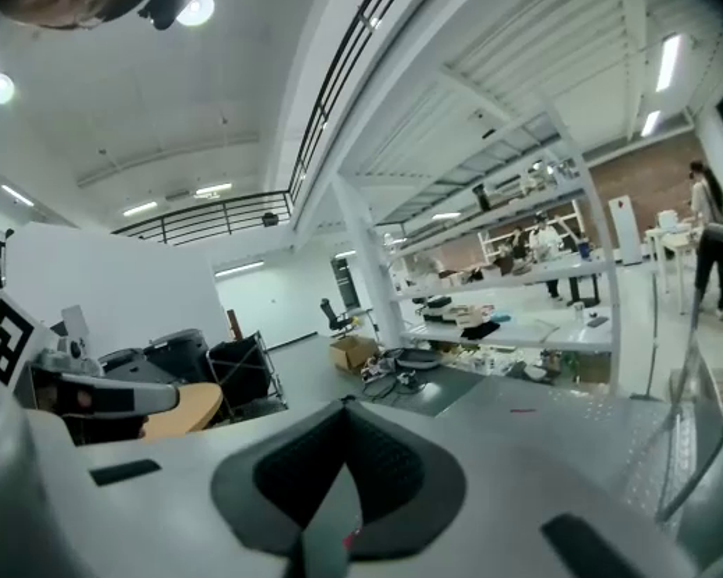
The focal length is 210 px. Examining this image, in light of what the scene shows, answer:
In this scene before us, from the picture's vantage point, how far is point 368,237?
2368 mm

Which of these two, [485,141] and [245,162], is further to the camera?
[245,162]

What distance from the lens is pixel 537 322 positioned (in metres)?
1.32

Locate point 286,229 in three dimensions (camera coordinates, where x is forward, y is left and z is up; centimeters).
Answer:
(448.6, 168.3, 137.4)

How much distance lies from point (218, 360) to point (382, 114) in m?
2.66

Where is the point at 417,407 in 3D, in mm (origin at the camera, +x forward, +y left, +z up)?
(1353, -409, -837)

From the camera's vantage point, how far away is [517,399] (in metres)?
0.86

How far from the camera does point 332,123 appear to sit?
6.230 ft

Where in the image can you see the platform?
[550, 404]

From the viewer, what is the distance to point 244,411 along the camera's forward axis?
186.4 cm

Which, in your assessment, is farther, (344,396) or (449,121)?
(449,121)

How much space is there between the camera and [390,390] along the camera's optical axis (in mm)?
1686

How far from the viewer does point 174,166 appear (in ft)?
14.34

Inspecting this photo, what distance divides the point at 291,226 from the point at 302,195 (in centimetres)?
132.2

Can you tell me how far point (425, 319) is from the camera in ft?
8.01

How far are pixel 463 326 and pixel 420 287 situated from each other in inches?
21.13

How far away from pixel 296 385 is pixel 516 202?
2733mm

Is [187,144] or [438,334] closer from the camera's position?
[438,334]
